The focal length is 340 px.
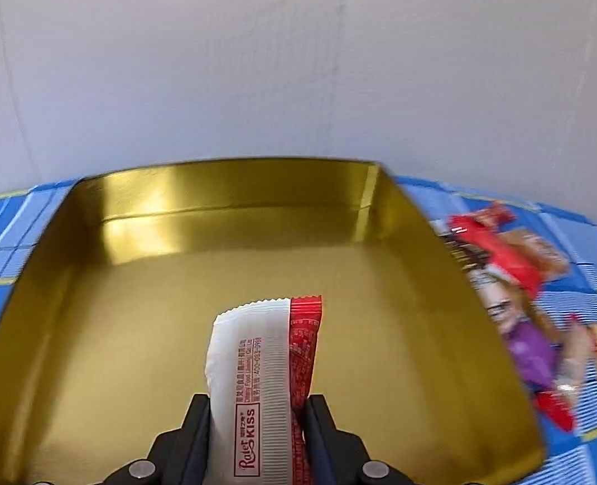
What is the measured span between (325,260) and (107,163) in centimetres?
30.9

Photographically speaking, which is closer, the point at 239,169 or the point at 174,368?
the point at 174,368

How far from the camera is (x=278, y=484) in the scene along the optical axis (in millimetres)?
82

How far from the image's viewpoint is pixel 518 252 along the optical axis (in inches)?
11.83

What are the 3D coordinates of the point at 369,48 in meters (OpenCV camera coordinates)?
(0.086, -0.229, 0.351)

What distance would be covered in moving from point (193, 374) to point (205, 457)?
0.10 meters

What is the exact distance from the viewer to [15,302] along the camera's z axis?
153 millimetres

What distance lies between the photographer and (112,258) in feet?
0.83

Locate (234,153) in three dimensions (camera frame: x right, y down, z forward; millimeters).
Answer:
(-75, -112, 411)

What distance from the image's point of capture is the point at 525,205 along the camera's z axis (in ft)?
1.41

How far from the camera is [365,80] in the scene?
1.229ft

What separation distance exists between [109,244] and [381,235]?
24.1 centimetres

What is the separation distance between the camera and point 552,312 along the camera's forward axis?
26.2 centimetres

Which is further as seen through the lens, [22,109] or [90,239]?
[22,109]

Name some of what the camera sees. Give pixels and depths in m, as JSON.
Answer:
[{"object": "gold tin", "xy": [210, 202], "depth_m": 0.305}]

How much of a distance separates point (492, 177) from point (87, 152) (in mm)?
570

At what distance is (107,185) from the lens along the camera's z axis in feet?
0.89

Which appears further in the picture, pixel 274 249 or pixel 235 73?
pixel 235 73
